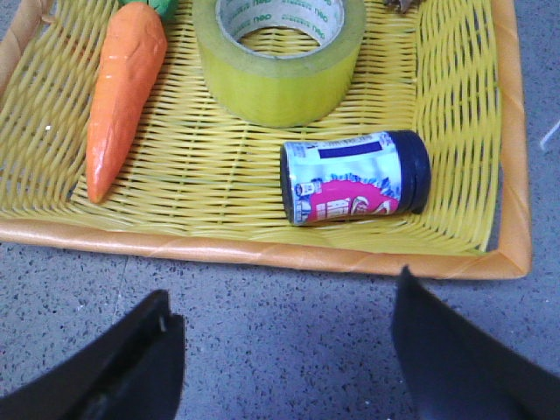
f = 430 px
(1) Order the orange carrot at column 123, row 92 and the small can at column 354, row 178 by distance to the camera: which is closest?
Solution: the small can
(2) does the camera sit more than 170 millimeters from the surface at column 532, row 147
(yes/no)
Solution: yes
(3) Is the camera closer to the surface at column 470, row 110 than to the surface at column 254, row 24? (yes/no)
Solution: yes
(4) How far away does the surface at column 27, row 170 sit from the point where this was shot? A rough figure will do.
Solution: 245 millimeters
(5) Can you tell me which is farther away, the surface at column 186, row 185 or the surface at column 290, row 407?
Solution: the surface at column 186, row 185
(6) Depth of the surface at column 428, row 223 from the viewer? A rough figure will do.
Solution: 247 millimeters
